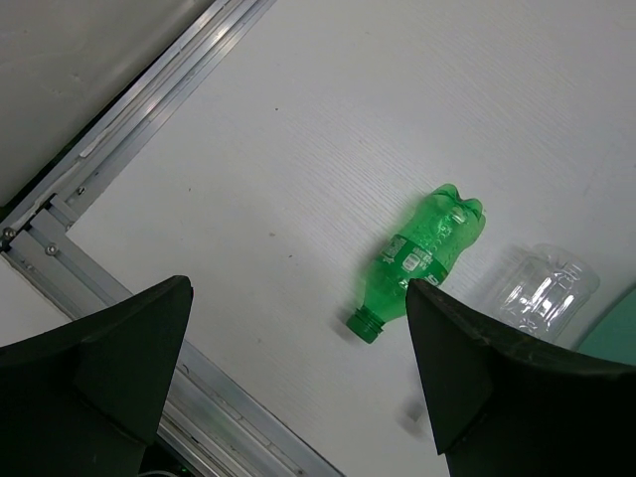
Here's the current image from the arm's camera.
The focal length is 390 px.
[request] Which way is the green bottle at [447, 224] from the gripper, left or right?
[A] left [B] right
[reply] B
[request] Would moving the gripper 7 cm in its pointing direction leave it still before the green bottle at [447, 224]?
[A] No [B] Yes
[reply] B
